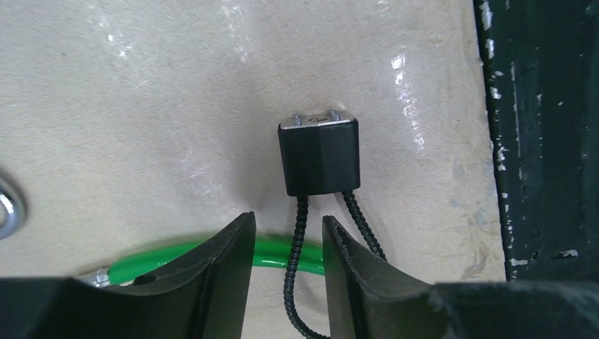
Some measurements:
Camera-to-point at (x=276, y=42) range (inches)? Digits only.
4.9
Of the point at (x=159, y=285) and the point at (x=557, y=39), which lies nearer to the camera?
point at (x=159, y=285)
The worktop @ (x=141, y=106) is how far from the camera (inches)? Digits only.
5.2
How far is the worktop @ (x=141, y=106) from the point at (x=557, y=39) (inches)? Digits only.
7.1
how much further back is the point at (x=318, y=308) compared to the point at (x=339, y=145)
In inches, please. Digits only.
2.4
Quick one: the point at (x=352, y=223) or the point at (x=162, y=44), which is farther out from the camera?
point at (x=352, y=223)
